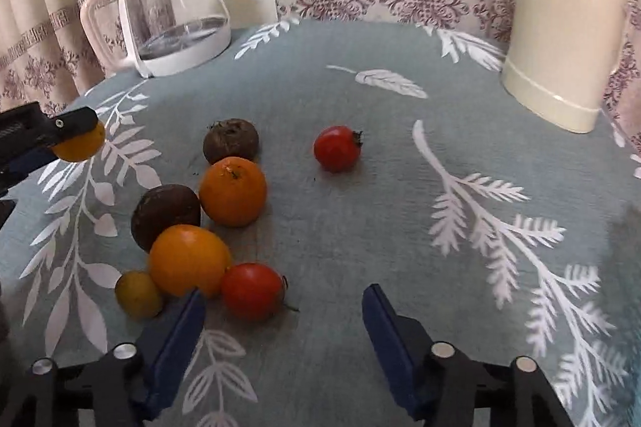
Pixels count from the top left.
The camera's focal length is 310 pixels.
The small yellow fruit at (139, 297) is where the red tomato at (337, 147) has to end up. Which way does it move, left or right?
left
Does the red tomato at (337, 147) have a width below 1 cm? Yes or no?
No.
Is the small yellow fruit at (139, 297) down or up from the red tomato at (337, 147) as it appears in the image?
down
